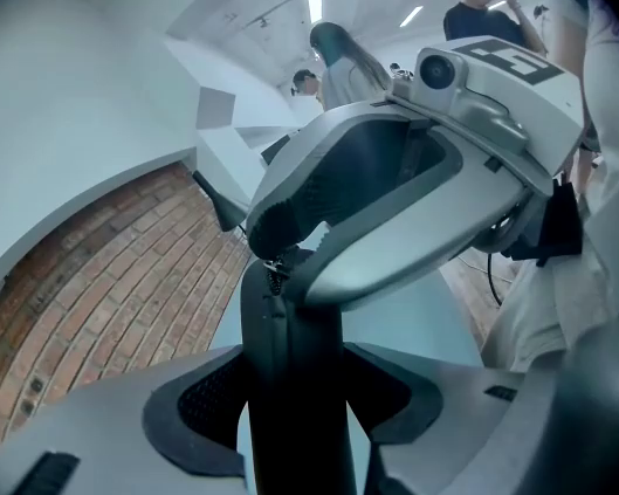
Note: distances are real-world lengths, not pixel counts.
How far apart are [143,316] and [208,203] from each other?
0.655 m

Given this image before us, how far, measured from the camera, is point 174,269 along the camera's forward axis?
1.876ft

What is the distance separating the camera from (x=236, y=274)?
2.826 ft

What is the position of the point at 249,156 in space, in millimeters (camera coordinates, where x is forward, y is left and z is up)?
(1098, 397, 627)

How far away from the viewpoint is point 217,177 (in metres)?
0.850

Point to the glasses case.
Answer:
[300,452]

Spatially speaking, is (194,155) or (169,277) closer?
(169,277)

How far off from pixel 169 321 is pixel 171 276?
0.547 feet

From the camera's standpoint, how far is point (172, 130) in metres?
0.625

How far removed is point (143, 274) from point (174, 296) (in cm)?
13.9

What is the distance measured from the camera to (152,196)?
1.886 feet

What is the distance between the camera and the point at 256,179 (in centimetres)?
107.3

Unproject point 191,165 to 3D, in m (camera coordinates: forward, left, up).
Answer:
(0.799, 0.629, 0.453)

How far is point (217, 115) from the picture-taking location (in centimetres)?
80.3

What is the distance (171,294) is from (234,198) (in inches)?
23.97

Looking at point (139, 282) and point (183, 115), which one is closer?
point (139, 282)

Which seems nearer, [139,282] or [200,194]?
[139,282]

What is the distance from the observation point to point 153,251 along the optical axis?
1.701 feet
